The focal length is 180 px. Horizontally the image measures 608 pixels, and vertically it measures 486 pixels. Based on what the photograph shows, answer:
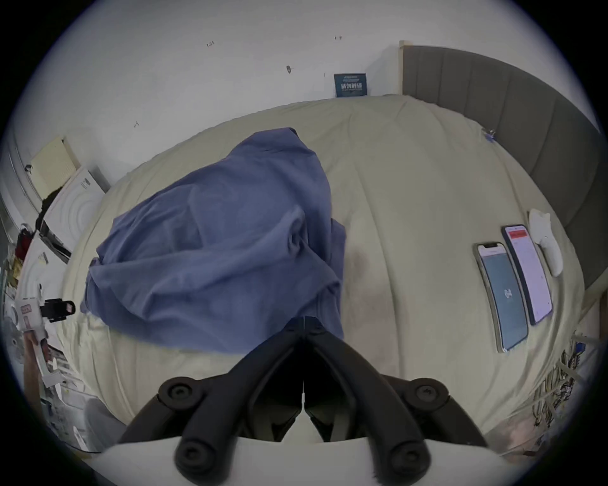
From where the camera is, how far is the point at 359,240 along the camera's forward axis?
0.200m

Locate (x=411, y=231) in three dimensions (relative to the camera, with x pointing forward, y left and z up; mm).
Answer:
(194, -130, 14)

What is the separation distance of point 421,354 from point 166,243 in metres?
0.372

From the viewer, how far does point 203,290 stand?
19.1cm

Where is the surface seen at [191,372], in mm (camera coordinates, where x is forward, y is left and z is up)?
(152, 137, -157)

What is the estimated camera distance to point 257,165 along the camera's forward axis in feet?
0.904

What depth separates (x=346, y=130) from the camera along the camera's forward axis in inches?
14.25

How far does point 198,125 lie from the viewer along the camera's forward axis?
30.10 inches

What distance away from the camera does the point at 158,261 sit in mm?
216

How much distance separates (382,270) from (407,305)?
45 millimetres

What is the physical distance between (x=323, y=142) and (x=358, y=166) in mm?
117

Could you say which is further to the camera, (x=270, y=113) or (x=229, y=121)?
(x=229, y=121)

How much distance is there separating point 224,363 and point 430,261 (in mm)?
256

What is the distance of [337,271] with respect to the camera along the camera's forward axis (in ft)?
0.593

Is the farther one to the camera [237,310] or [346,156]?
[346,156]

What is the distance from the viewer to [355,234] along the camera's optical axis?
20.5 cm

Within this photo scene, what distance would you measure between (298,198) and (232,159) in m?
0.158

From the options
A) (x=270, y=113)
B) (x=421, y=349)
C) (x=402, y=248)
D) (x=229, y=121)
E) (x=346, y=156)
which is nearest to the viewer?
(x=421, y=349)

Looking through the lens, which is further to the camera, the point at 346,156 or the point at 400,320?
the point at 346,156

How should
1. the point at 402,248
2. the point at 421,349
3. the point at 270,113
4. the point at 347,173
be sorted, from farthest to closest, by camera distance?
the point at 270,113
the point at 347,173
the point at 402,248
the point at 421,349

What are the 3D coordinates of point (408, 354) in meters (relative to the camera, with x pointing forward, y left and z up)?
(0.125, -0.095, -0.101)

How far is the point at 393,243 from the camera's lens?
0.190 m

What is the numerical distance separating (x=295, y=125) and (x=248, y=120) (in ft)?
1.049
